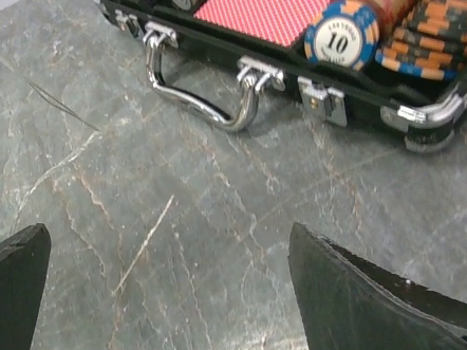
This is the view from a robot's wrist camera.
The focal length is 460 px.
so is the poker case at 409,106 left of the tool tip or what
No.
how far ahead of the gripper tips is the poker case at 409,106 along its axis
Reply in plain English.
For the fingertips to be even with the poker case at 409,106, the arm must advance 0.075 metres.
